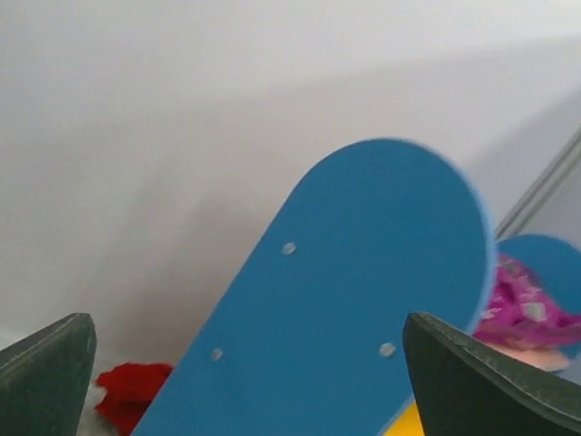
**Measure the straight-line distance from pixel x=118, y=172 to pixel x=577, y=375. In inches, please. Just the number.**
29.6

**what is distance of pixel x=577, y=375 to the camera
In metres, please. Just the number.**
0.838

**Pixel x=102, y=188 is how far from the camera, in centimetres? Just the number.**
69.2

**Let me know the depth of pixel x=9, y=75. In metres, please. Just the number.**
0.584

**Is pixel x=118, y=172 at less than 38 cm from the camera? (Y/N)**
N

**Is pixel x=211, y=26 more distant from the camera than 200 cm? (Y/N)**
N

